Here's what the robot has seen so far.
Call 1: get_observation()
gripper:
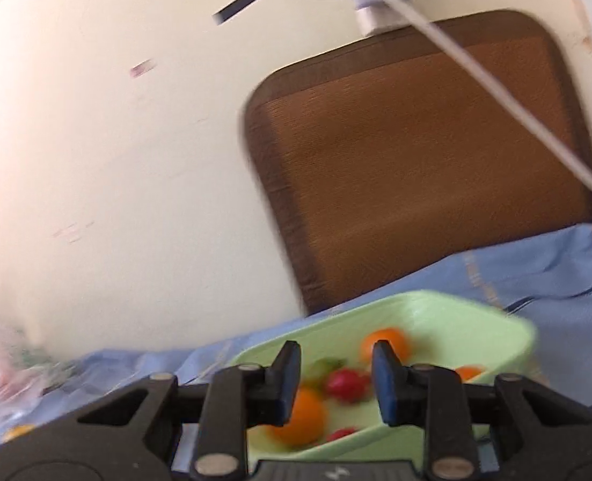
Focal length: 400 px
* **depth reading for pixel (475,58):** 37.0 centimetres
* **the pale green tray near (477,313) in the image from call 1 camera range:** 24.8 centimetres
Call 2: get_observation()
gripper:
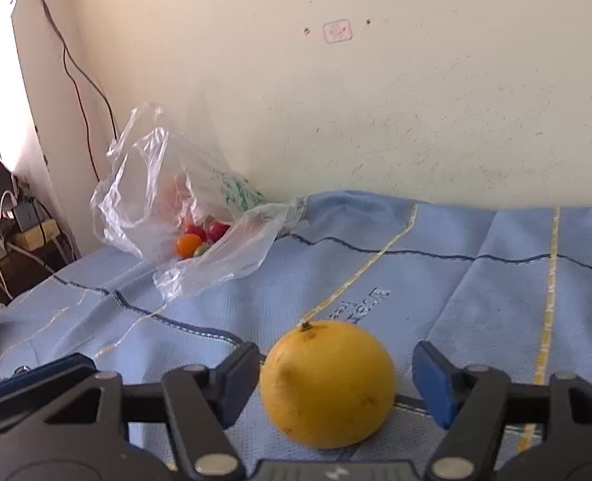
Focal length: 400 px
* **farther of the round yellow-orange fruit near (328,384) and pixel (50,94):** pixel (50,94)
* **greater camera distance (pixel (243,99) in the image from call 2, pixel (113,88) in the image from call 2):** pixel (113,88) in the image from call 2
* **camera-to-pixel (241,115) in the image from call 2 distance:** 54.4 centimetres
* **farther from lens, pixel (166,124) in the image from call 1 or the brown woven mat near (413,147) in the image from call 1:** pixel (166,124) in the image from call 1
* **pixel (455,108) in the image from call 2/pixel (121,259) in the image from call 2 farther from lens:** pixel (121,259) in the image from call 2
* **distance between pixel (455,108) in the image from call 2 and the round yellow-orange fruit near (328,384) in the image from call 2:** 32.4 centimetres
